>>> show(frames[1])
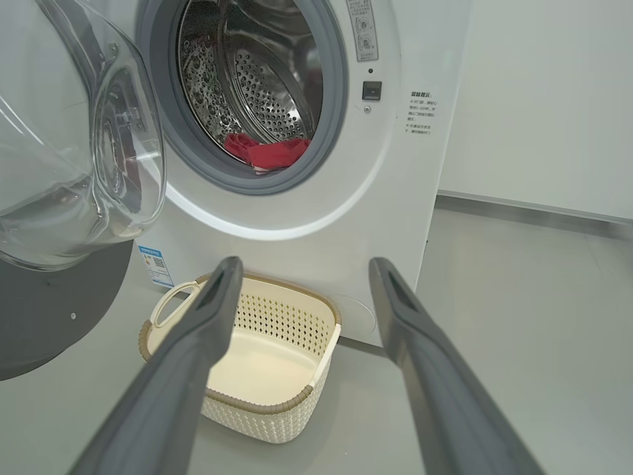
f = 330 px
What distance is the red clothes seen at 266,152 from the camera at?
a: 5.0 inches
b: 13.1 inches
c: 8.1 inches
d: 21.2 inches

d

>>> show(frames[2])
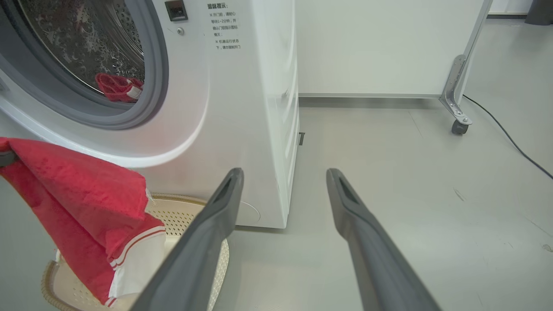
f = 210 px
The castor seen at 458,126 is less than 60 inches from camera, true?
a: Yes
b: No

a

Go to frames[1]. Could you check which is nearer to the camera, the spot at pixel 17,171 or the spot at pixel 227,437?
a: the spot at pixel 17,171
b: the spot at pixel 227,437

a

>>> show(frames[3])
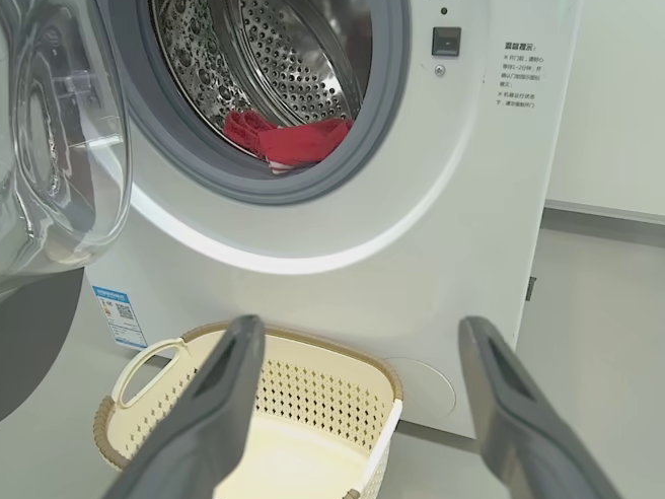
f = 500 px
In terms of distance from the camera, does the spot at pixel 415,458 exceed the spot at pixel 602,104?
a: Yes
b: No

b

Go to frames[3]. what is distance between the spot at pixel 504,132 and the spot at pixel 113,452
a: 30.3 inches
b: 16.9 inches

b

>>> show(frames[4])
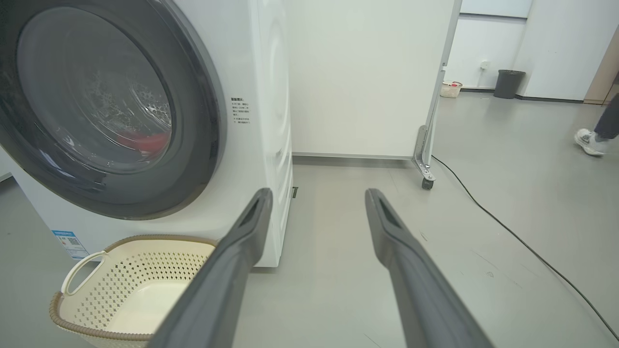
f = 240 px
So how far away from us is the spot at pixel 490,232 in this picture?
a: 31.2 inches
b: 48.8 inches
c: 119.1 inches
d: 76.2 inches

a

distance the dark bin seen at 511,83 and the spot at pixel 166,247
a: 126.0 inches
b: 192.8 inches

a

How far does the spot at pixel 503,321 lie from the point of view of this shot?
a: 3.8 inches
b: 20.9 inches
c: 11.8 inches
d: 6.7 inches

b

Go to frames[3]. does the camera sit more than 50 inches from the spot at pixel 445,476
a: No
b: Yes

a

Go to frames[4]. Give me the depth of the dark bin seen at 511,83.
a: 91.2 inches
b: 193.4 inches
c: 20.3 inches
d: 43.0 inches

a

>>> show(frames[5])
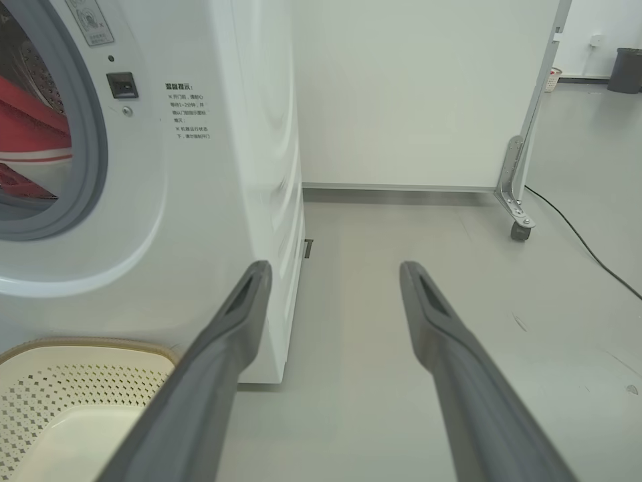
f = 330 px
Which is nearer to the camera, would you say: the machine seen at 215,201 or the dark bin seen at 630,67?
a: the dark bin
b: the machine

b

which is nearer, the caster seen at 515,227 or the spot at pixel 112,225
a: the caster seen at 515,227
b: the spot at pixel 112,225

b

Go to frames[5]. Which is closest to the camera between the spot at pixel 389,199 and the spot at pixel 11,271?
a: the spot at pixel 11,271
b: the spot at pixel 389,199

a

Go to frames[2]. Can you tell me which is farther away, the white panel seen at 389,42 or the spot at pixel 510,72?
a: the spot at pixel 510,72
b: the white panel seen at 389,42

a

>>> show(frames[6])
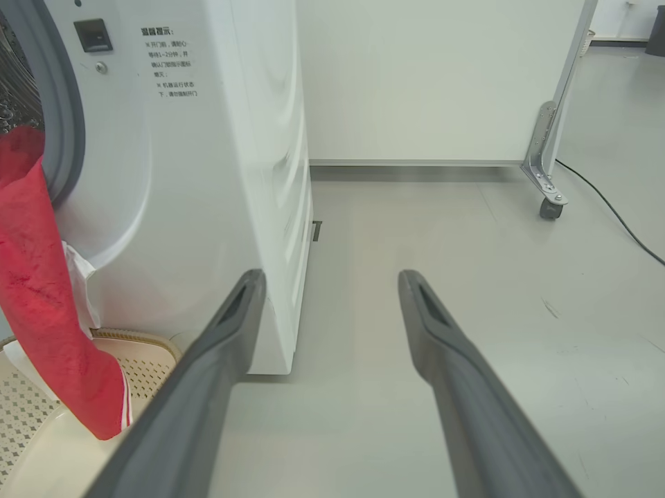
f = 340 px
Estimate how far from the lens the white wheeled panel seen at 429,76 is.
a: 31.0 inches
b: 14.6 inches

a

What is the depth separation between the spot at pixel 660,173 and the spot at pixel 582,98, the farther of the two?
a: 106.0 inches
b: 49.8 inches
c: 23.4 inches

c

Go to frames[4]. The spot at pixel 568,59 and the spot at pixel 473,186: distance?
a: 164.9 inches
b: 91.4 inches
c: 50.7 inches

b

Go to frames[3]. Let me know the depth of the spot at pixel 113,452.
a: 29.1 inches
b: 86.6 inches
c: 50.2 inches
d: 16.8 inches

d

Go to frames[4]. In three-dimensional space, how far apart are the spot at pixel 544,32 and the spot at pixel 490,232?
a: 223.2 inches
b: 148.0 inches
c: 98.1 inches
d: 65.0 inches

c

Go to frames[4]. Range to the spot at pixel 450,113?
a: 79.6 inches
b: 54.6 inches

a

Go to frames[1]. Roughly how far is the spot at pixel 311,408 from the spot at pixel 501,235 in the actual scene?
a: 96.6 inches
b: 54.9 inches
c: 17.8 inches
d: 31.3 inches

d

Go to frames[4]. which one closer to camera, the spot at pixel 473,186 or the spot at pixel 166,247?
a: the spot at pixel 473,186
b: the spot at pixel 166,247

b

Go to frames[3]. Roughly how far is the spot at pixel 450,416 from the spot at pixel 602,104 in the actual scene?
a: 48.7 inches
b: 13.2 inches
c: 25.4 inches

c

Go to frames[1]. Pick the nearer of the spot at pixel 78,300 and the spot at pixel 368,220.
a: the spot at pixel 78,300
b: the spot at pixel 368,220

a

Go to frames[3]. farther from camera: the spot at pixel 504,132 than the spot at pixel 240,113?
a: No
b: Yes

a

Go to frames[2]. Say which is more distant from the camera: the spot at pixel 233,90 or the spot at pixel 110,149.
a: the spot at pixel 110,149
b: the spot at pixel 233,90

a

